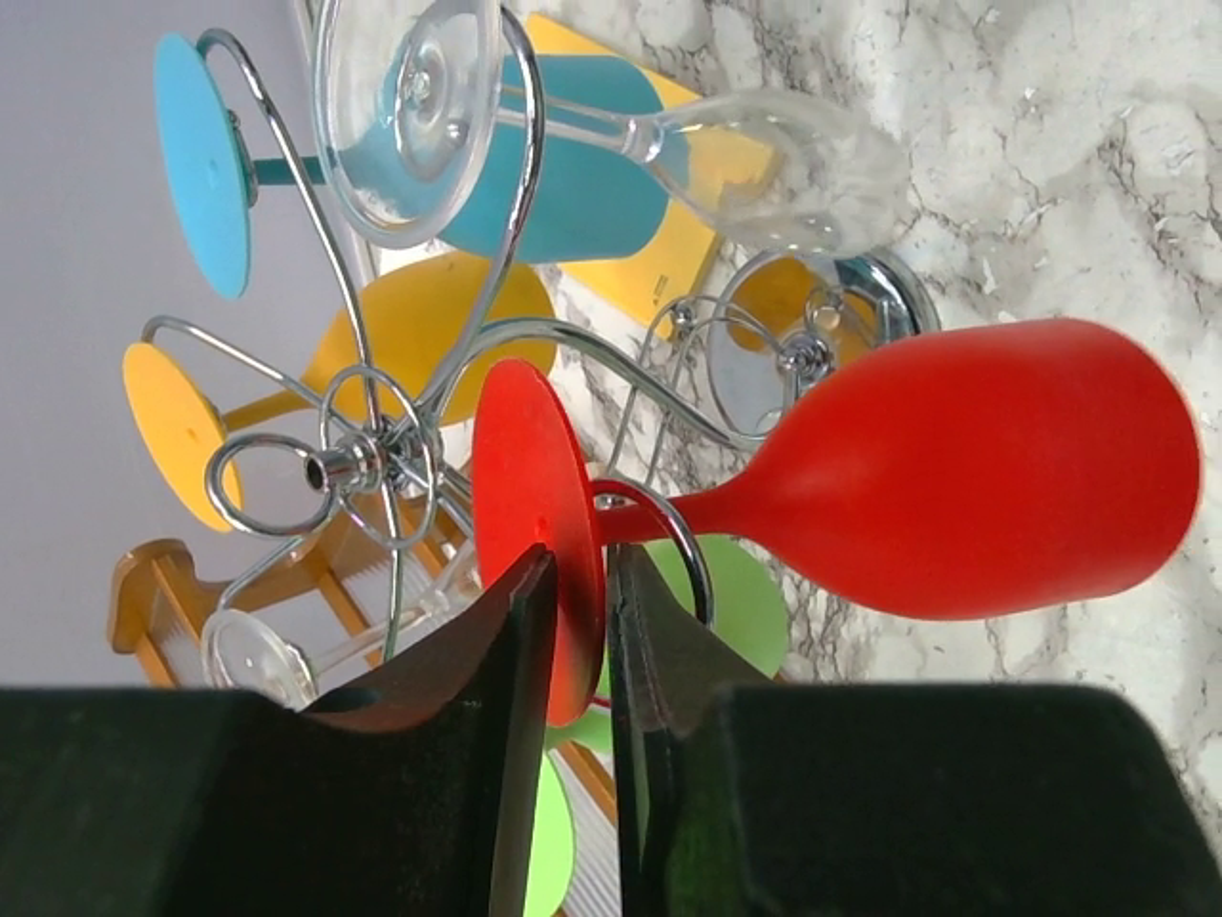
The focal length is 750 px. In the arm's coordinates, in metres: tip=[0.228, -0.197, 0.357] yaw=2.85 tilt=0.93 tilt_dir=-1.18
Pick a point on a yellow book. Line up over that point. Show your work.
Yellow book: at (669, 268)
Spot straight below the gripper: (1002, 401)
Gap right in the image: about -0.210 m
Gap up in the image: about 0.077 m
Image right, in the arm's axes = (cos(yaw), sin(yaw)) = (cos(2.85), sin(2.85)) = (-0.958, 0.287)
Image up, in the arm's axes = (-sin(yaw), cos(yaw)) = (-0.287, -0.958)
Move = gap right * image right + gap up * image up = -0.210 * (-0.958, 0.287) + 0.077 * (-0.287, -0.958) = (0.179, -0.134) m
New position = tip + move = (0.228, -0.197) + (0.179, -0.134) = (0.407, -0.331) m
Length of the move = sqrt(0.179^2 + (-0.134)^2) = 0.224 m
Lined up before moving (within 0.02 m)? 0.224 >= 0.02, so no
